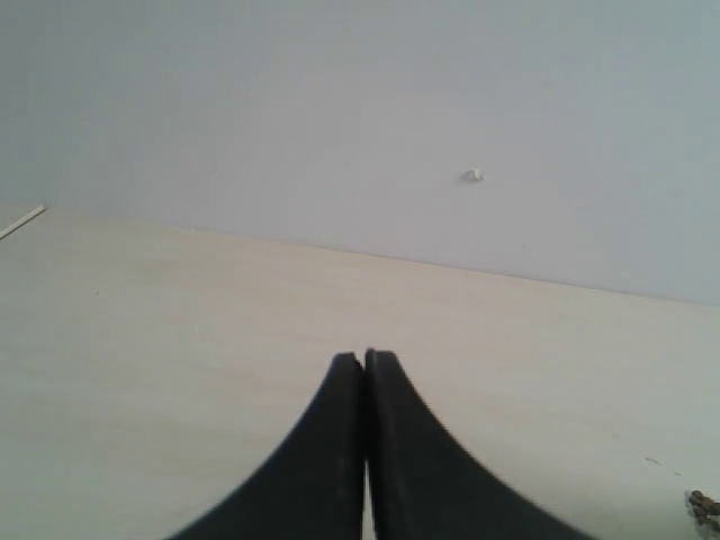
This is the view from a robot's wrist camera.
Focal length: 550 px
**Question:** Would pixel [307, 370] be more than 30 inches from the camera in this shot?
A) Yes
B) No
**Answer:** B)

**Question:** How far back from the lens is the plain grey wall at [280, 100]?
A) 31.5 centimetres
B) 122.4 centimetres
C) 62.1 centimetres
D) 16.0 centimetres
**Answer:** C)

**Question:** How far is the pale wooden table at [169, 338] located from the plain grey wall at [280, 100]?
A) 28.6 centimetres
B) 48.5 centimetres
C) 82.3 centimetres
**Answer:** A)

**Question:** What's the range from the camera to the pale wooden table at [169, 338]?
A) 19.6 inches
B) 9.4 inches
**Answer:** A)

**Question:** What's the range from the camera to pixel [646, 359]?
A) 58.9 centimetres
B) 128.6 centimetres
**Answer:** A)

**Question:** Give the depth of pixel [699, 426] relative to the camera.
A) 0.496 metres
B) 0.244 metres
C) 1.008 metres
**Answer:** A)

